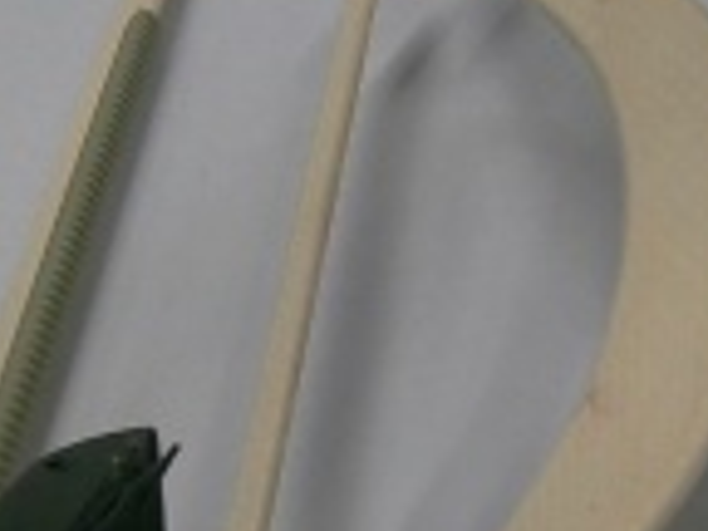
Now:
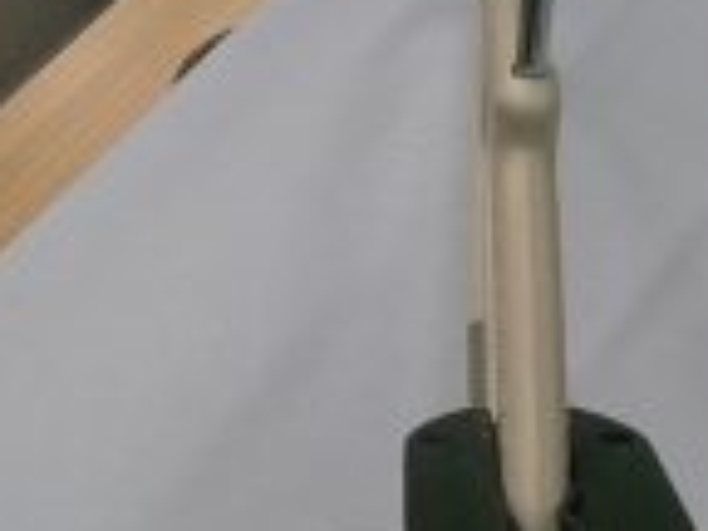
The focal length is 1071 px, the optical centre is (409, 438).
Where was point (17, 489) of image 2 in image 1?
out of view
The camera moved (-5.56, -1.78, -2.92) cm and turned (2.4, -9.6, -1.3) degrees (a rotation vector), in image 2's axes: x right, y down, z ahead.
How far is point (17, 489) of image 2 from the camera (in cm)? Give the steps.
In image 1: out of view, so can't triangulate
Estimated depth: about 26.6 cm
